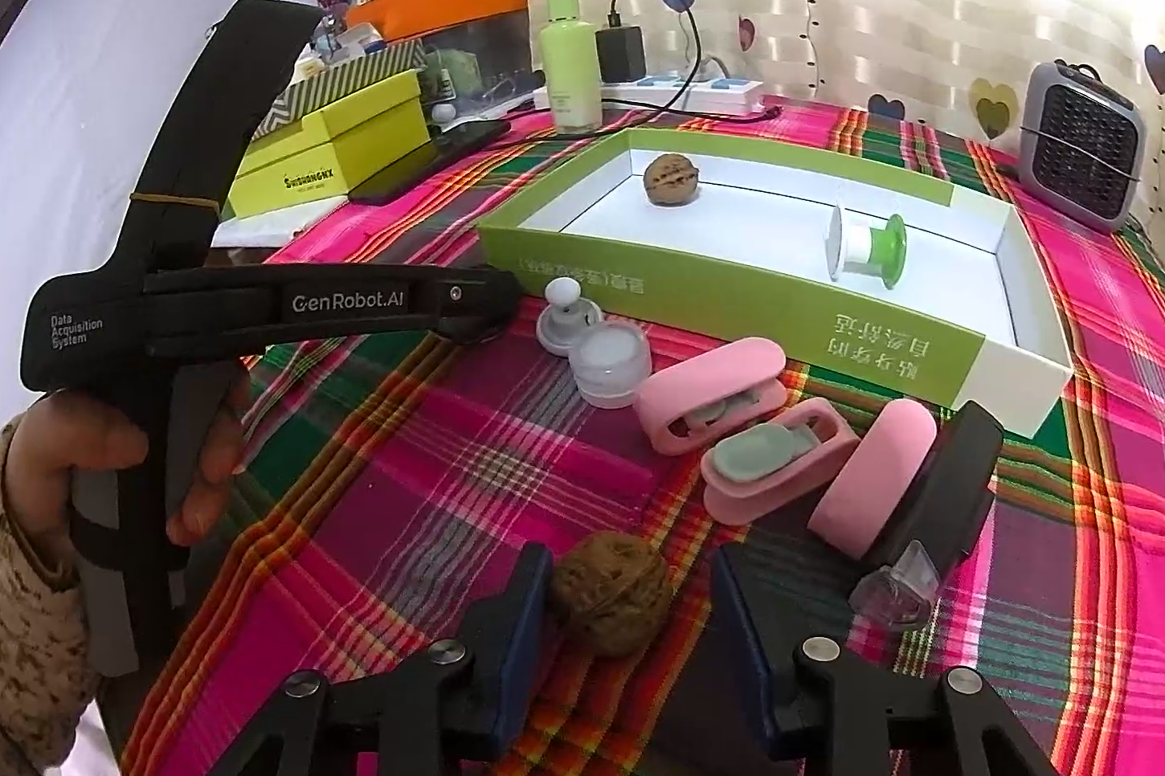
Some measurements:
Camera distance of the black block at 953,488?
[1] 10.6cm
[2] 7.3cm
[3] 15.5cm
[1]
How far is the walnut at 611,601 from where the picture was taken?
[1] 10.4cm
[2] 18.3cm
[1]
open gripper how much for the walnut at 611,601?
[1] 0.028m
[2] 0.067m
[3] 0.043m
[1]
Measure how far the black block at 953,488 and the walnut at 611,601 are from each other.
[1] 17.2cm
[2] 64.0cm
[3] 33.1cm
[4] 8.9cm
[4]
